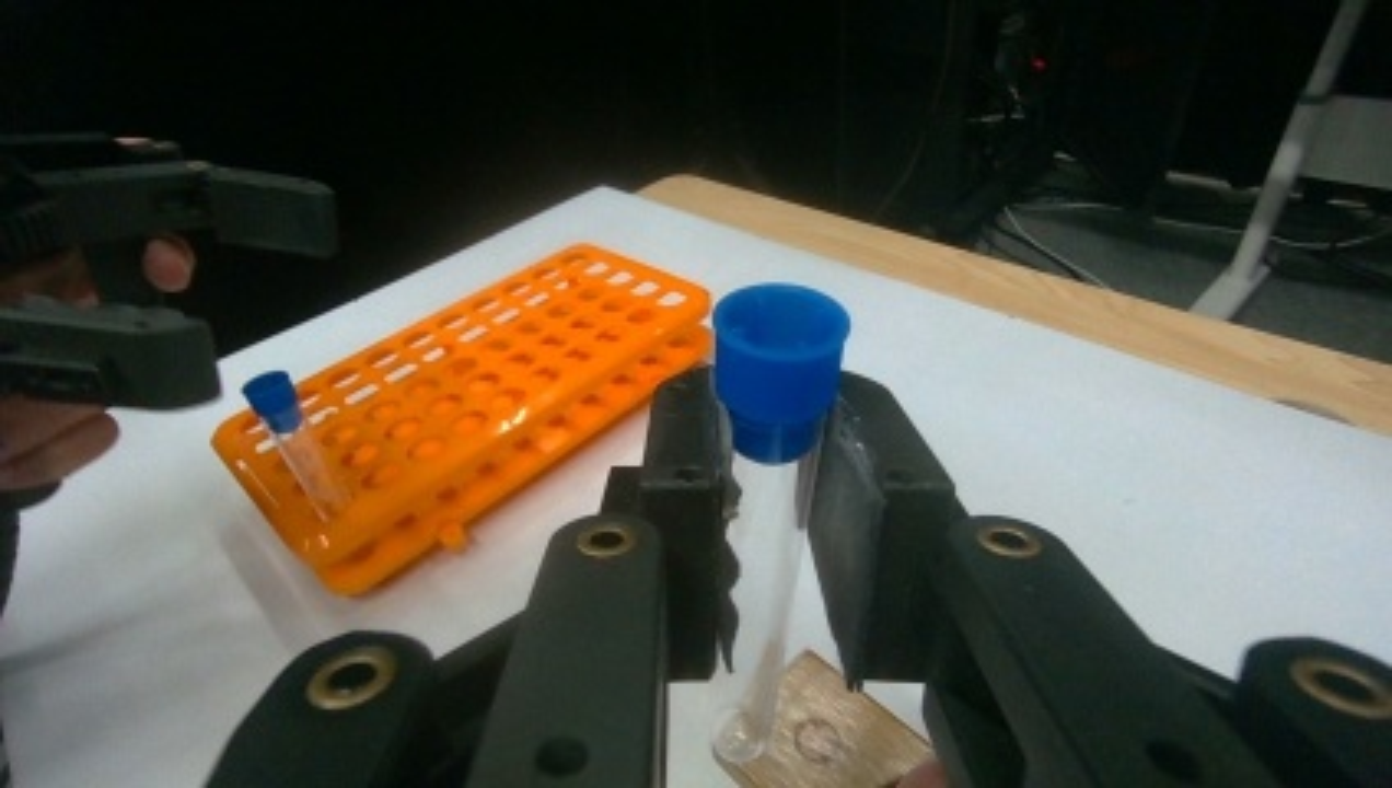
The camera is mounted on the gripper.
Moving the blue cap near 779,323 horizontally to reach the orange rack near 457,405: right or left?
Left
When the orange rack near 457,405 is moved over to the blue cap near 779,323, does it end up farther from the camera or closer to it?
Closer
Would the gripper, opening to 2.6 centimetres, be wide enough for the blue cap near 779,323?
Yes
